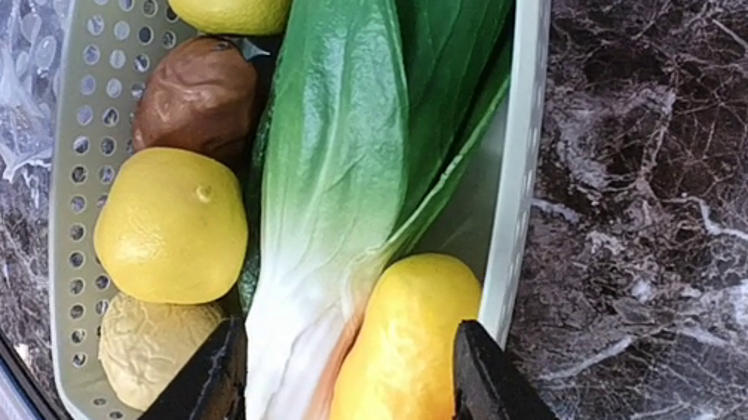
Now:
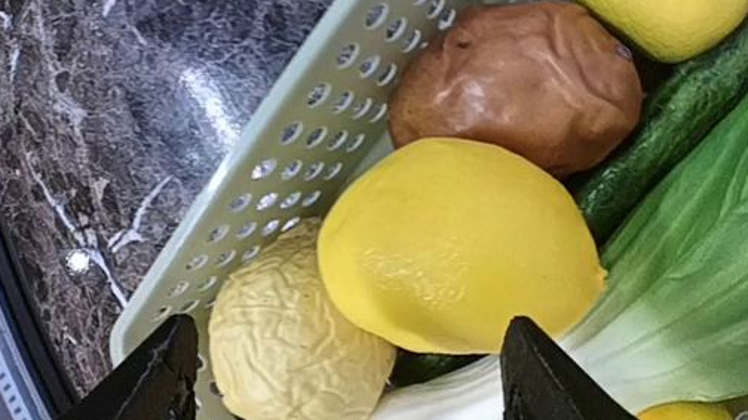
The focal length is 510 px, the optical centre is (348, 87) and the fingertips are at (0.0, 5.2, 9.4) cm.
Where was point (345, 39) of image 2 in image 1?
[72, 137]
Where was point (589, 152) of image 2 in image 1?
[225, 120]
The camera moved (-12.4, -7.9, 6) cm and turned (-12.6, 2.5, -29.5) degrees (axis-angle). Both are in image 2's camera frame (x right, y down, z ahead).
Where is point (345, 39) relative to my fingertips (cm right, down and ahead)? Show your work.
Same point in image 1: (72, 137)
Lens distortion: too large to triangulate
Estimated depth ≈ 14.5 cm
Right of the camera = (x - centre x) * depth / focal length = (345 - 348) * 14.5 / 510 = -0.1 cm
Down from the camera = (y - centre y) * depth / focal length = (39 - 87) * 14.5 / 510 = -1.4 cm
Offset = (right, down, depth) - fingertips = (-0.1, -1.4, 14.5) - (0.0, 5.2, 9.4) = (-0.1, -6.6, 5.1) cm
Would the fingertips close on that exact spot? no
